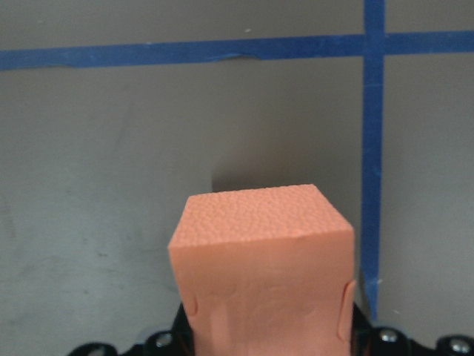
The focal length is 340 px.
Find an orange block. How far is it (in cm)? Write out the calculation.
Location: (262, 257)
Edges: (173, 270), (352, 270)
Size in the image = 352 - 173 = 179 px
Physical size ≈ 6.2 cm
Depth = focal length · physical size / size in the image = 340 · 6.2 / 179 = 11.8 cm
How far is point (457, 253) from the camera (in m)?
0.18
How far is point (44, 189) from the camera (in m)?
0.18
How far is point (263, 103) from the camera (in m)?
0.17
